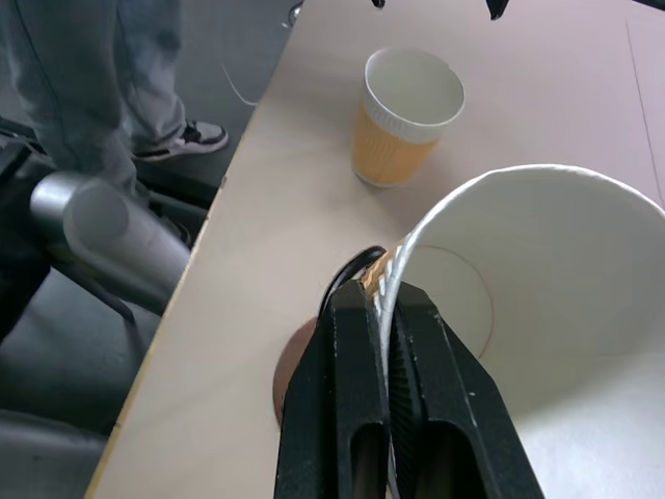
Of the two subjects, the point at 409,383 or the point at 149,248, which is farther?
the point at 149,248

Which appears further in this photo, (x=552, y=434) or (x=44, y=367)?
(x=44, y=367)

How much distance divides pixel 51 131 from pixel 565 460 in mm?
923

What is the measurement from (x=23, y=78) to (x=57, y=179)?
450mm

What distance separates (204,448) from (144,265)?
0.256m

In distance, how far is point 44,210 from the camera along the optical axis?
0.351m

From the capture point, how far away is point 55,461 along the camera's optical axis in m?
0.344

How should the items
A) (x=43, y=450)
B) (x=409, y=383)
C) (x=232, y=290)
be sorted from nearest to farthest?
1. (x=409, y=383)
2. (x=232, y=290)
3. (x=43, y=450)

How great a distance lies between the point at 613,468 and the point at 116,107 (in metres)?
0.901

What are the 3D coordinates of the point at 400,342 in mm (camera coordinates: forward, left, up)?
(68, -12, -15)

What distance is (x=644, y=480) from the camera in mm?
103

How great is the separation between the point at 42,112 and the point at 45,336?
50.2 cm

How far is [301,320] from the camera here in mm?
276

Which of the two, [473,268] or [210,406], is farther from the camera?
[210,406]

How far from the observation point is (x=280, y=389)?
0.249 meters

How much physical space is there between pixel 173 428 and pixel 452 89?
0.281 metres

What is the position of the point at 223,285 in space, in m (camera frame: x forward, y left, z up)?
(0.276, 0.070, -0.024)

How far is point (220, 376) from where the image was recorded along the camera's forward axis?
25.1 cm

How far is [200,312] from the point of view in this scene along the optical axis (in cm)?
26.5

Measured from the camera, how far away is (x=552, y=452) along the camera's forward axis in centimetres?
11.4

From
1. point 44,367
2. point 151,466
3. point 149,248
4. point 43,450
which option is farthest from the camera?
point 44,367

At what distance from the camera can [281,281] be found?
285 mm

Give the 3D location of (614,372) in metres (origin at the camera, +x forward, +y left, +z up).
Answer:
(0.116, -0.082, -0.035)
